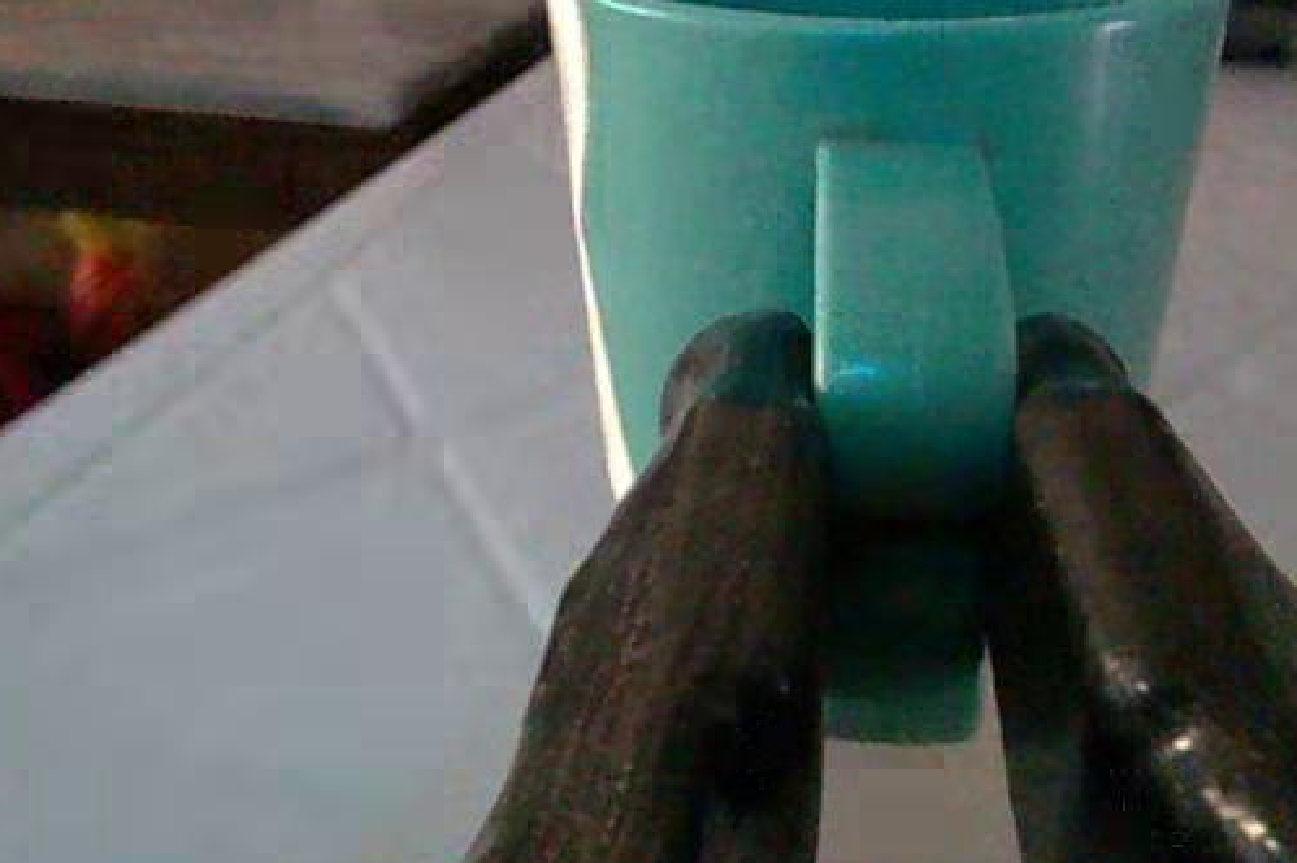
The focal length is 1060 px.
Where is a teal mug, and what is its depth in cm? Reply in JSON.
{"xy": [908, 128], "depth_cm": 9.8}
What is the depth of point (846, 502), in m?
0.08
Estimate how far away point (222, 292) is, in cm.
31.4
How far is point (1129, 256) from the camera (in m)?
0.12
